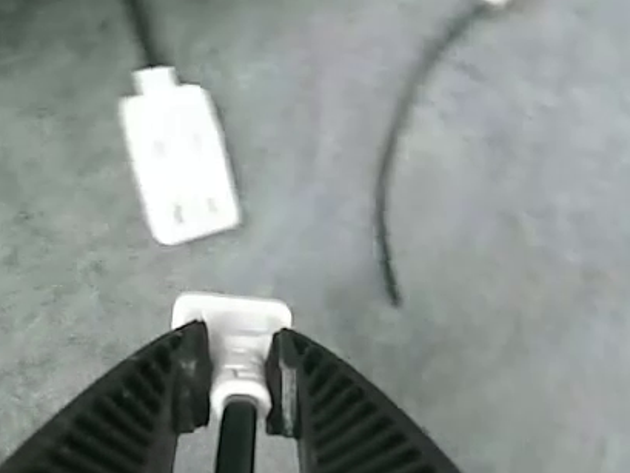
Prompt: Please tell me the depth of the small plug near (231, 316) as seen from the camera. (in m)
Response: Looks like 0.144m.

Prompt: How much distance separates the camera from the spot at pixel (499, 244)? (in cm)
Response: Somewhere near 29.3cm.

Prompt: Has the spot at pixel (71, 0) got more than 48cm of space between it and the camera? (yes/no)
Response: no

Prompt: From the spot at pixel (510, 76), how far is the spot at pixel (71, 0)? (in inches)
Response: That's roughly 6.6in.

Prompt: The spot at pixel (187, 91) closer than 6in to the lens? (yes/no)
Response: no

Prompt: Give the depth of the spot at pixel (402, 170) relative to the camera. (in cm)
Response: Its depth is about 27.5cm.

